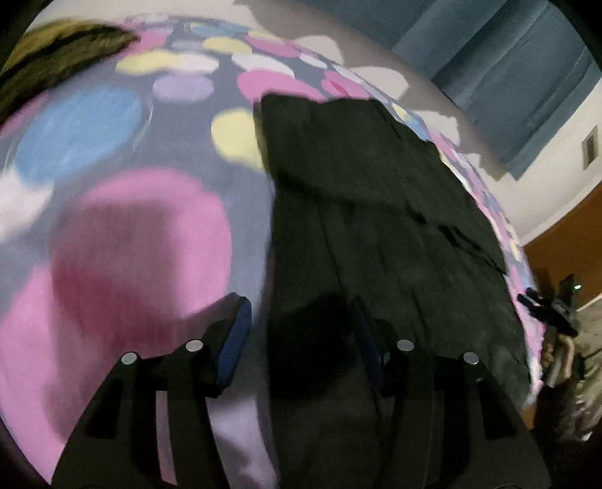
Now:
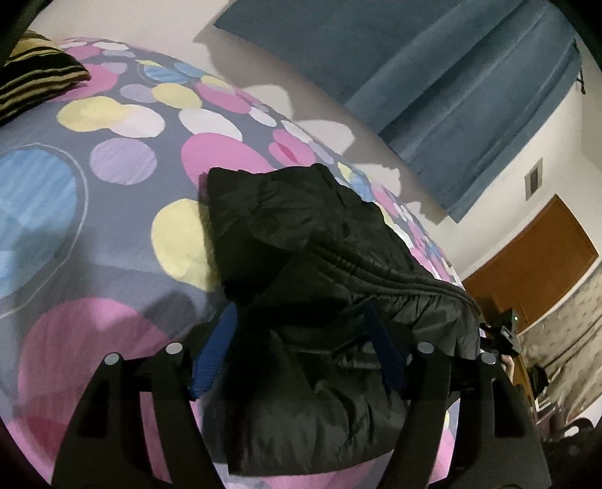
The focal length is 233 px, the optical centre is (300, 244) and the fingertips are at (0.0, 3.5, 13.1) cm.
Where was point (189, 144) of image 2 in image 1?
[243, 76]
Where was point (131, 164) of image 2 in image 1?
[191, 90]
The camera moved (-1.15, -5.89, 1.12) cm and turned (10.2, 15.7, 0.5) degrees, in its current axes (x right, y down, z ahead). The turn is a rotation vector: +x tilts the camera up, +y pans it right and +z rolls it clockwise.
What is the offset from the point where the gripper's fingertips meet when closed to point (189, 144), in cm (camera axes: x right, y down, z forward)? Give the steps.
Match in image 1: (243, 76)
Lens distortion: too large to triangulate
Estimated depth ≈ 24.4 cm
Right of the camera ≈ -13.8 cm
Down from the camera ≈ -12.3 cm
From the fingertips = (right, down, depth) − fingertips = (-13.8, -12.3, 24.4) − (0.0, 3.5, 13.1) = (-13.8, -15.8, 11.3) cm
Between the fingers? no
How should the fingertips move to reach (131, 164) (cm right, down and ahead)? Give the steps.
Match in image 1: (191, 90)
Lens distortion: too large to triangulate
Estimated depth ≈ 16.6 cm
Right of the camera ≈ -16.0 cm
Down from the camera ≈ -7.5 cm
From the fingertips = (right, down, depth) − fingertips = (-16.0, -7.5, 16.6) − (0.0, 3.5, 13.1) = (-16.0, -11.0, 3.5) cm
Between the fingers? no
